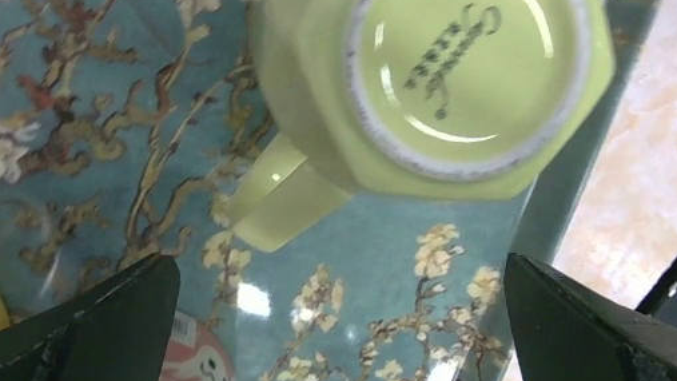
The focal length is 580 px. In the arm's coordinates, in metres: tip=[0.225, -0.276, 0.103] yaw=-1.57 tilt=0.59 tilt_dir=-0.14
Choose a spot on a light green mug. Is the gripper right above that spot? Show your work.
Light green mug: at (430, 28)
Going straight down, the gripper lands at: (319, 184)
Error right in the picture: about 0.013 m
Error up in the picture: about 0.060 m
Picture right, in the arm's axes = (cos(yaw), sin(yaw)) = (cos(-1.57), sin(-1.57)) = (0.001, -1.000)
Picture up, in the arm's axes = (-sin(yaw), cos(yaw)) = (1.000, 0.001)
Move = error right * picture right + error up * picture up = 0.013 * (0.001, -1.000) + 0.060 * (1.000, 0.001) = (0.060, -0.013) m
Goal = tip + move = (0.225, -0.276) + (0.060, -0.013) = (0.285, -0.289) m
Length of the move = sqrt(0.060^2 + (-0.013)^2) = 0.061 m
Lined up (within 0.02 m)? 0.061 >= 0.02, so no
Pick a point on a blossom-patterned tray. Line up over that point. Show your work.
Blossom-patterned tray: at (16, 114)
Going straight down, the gripper lands at: (319, 184)
Error right in the picture: about -0.110 m
Error up in the picture: about 0.030 m
Picture right, in the arm's axes = (cos(yaw), sin(yaw)) = (cos(-1.57), sin(-1.57)) = (0.001, -1.000)
Picture up, in the arm's axes = (-sin(yaw), cos(yaw)) = (1.000, 0.001)
Move = error right * picture right + error up * picture up = -0.110 * (0.001, -1.000) + 0.030 * (1.000, 0.001) = (0.030, 0.110) m
Goal = tip + move = (0.225, -0.276) + (0.030, 0.110) = (0.255, -0.166) m
Length of the move = sqrt(0.030^2 + 0.110^2) = 0.114 m
Lined up already (within 0.02 m)? 0.114 >= 0.02, so no
